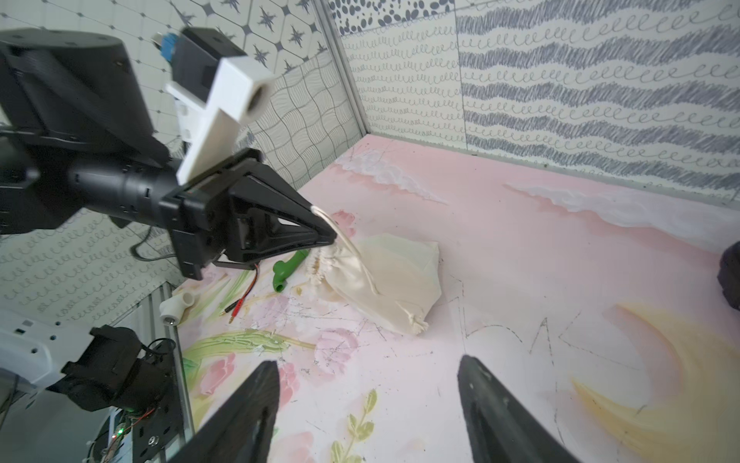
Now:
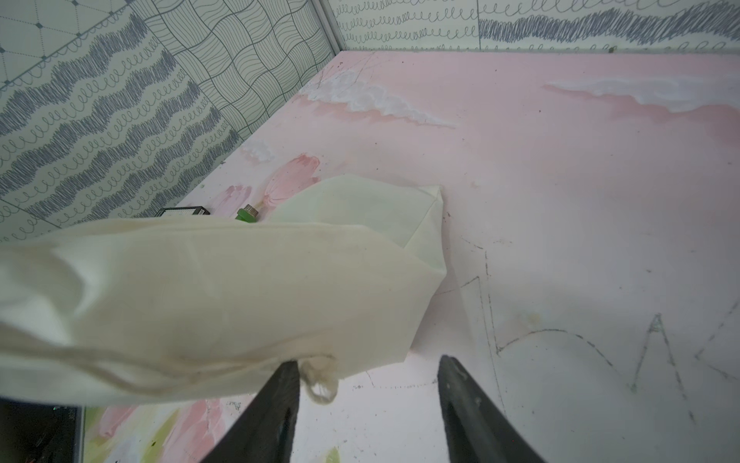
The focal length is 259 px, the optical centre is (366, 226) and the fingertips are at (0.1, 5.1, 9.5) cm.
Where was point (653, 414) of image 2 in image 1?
[537, 363]
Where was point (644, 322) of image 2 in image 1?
[539, 321]
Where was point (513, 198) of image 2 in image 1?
[480, 253]
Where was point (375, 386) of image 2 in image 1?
[397, 356]
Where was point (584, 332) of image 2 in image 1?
[510, 326]
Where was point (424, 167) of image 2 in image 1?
[427, 228]
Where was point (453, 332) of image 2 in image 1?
[444, 326]
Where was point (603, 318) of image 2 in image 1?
[520, 319]
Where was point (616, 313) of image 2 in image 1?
[526, 317]
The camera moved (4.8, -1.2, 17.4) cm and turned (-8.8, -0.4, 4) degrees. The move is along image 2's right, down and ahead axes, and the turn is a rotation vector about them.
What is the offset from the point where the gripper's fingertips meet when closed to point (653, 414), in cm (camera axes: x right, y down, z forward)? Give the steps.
Match in image 1: (537, 363)
Lens distortion: small
Without the rotation = (537, 363) rotated by (8.8, 0.4, -4) degrees = (536, 305)
Shift in x = 536 - 653 = -117 px
Pixels from centre = 536 - 366 = 170 px
Depth = (focal length * move right - pixels from centre * move ahead) / shift = (259 * 4.8 - 170 * 17.4) / (-117) = (1243.2 - 2958) / (-117) = -1714.8 / (-117) = 14.7 cm
Right of the camera: about 16.3 cm
Down from the camera: about 10.0 cm
From the fingertips = (right, down, depth) - fingertips = (16.3, 10.0, 14.7) - (0.1, 5.1, 9.5) = (16.2, 4.9, 5.2) cm
Is that point where the fingertips would close? no
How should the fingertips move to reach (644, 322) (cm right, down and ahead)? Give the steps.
Match in image 1: (539, 321)
Lens distortion: small
Without the rotation = (539, 321) rotated by (8.8, 0.4, -4) degrees = (539, 267)
Shift in x = 539 - 644 = -105 px
Pixels from centre = 539 - 366 = 173 px
Depth = (focal length * move right - pixels from centre * move ahead) / shift = (259 * 4.8 - 173 * 17.4) / (-105) = (1243.2 - 3010.2) / (-105) = -1767 / (-105) = 16.8 cm
Right of the camera: about 18.1 cm
Down from the camera: about 5.9 cm
From the fingertips = (right, down, depth) - fingertips = (18.1, 5.9, 16.8) - (0.1, 5.1, 9.5) = (18.0, 0.8, 7.3) cm
Is that point where the fingertips would close? no
